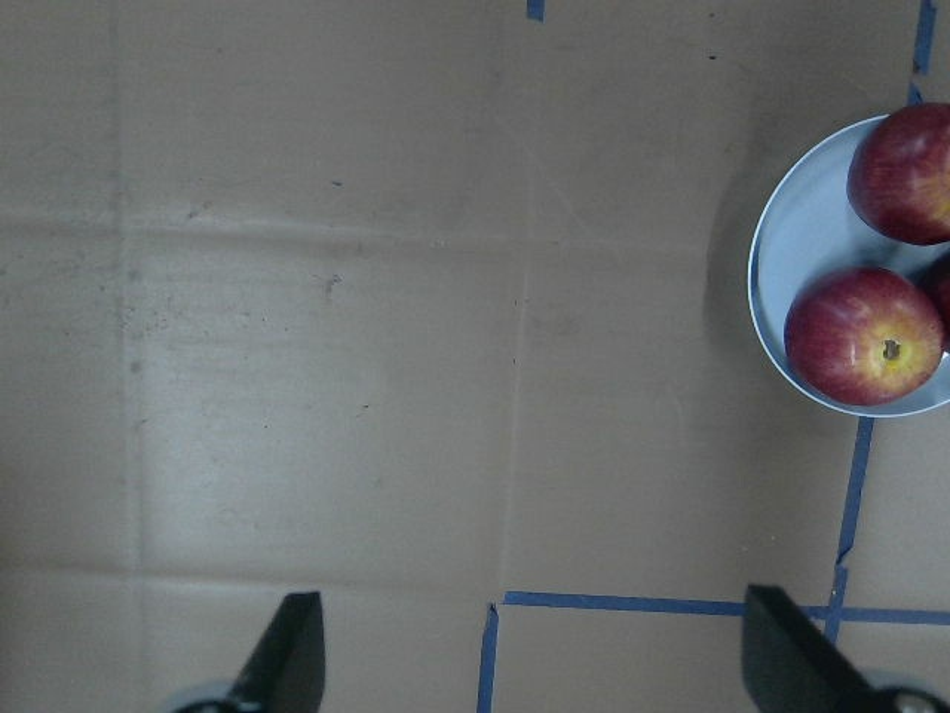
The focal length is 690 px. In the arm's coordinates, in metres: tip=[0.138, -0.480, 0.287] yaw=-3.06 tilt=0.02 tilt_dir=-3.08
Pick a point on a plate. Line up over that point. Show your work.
Plate: pixel (809, 230)
Going straight down, the gripper lands at: (493, 402)
Gap right in the picture ≈ 0.197 m
Gap up in the picture ≈ 0.104 m
Picture right, in the arm's axes = (cos(yaw), sin(yaw)) = (cos(-3.06), sin(-3.06)) = (-0.997, -0.082)
Picture up, in the arm's axes = (-sin(yaw), cos(yaw)) = (0.082, -0.997)
Move = gap right * picture right + gap up * picture up = 0.197 * (-0.997, -0.082) + 0.104 * (0.082, -0.997) = (-0.188, -0.120) m
Goal = tip + move = (0.138, -0.480) + (-0.188, -0.120) = (-0.050, -0.600) m
Length of the move = sqrt((-0.188)^2 + (-0.120)^2) = 0.223 m
Lined up before moving (within 0.02 m)? 0.223 >= 0.02, so no
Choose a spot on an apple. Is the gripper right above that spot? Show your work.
Apple: pixel (866, 333)
Going straight down, the gripper lands at: (493, 402)
Gap right in the picture ≈ 0.200 m
Gap up in the picture ≈ 0.045 m
Picture right, in the arm's axes = (cos(yaw), sin(yaw)) = (cos(-3.06), sin(-3.06)) = (-0.997, -0.082)
Picture up, in the arm's axes = (-sin(yaw), cos(yaw)) = (0.082, -0.997)
Move = gap right * picture right + gap up * picture up = 0.200 * (-0.997, -0.082) + 0.045 * (0.082, -0.997) = (-0.196, -0.061) m
Goal = tip + move = (0.138, -0.480) + (-0.196, -0.061) = (-0.058, -0.541) m
Length of the move = sqrt((-0.196)^2 + (-0.061)^2) = 0.205 m
Lined up (within 0.02 m)? 0.205 >= 0.02, so no
